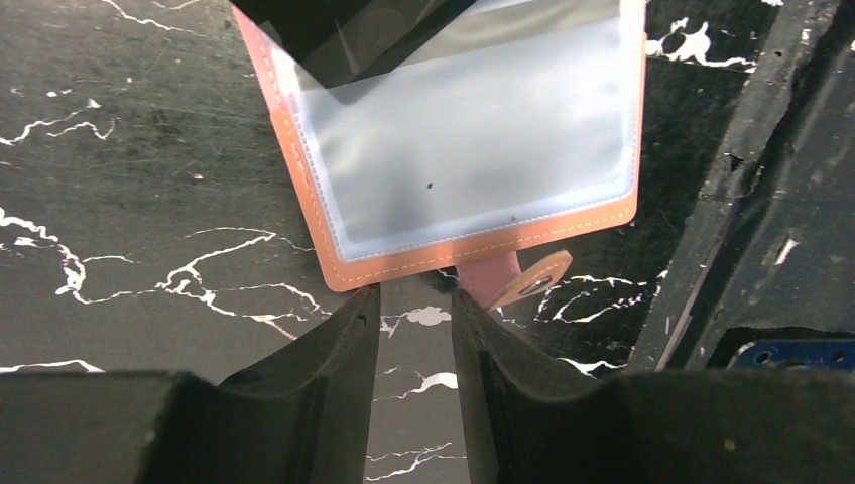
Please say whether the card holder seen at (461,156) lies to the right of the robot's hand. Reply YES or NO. YES
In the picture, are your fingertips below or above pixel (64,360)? above
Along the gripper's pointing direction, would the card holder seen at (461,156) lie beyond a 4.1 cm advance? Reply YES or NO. NO
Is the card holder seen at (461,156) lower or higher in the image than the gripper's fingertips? higher
